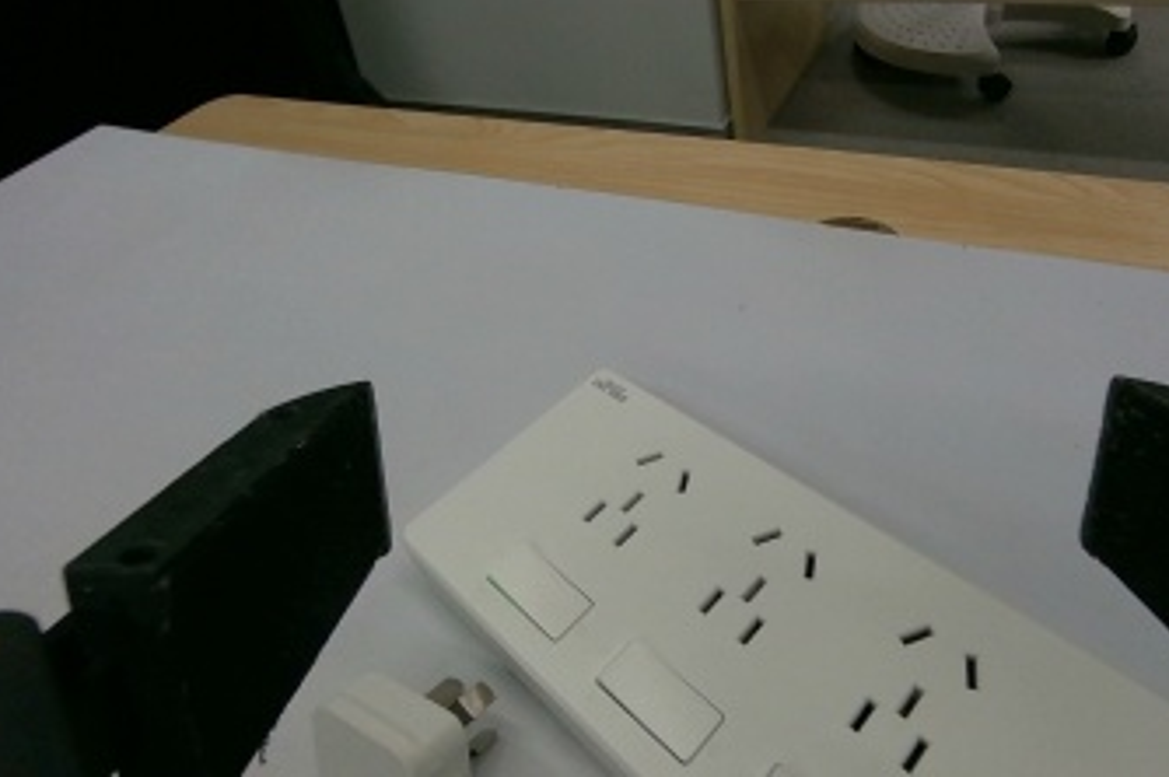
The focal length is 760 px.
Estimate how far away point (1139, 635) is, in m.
0.193
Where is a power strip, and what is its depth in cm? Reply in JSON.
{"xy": [743, 642], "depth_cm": 18.2}
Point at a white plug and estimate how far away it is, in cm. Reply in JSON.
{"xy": [386, 733], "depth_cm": 16.5}
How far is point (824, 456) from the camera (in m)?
0.248
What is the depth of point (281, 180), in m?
0.450
